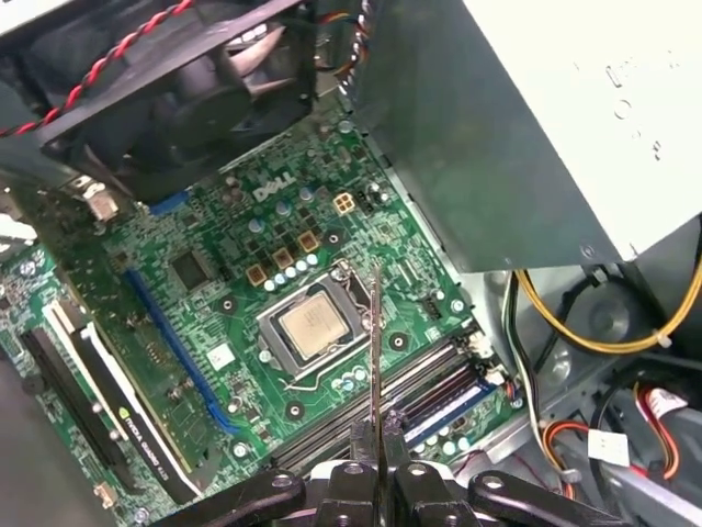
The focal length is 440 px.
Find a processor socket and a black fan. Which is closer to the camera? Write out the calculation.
Processor socket: pixel (313, 328), depth: about 25.8 cm
Black fan: pixel (223, 77), depth: about 15.4 cm
Comparison: 15.4 < 25.8
Closer to the camera: black fan
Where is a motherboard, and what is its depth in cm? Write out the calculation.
Location: (187, 334)
Edges: (23, 385), (442, 262)
Size in pixels = sqrt((442 - 23)^2 + (385 - 262)^2) = 437 px
True size: about 25.1 cm
Distance = focal length * true size / size in pixels = 440 * 25.1 / 437 = 25.3 cm
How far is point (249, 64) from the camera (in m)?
0.17
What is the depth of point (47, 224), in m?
0.19
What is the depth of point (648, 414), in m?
0.22
